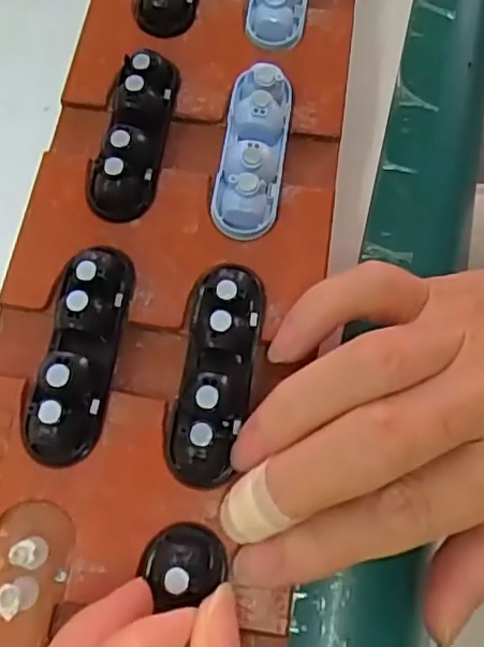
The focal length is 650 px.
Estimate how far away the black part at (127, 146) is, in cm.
21.5
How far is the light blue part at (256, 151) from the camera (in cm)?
21.3
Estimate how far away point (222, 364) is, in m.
0.178
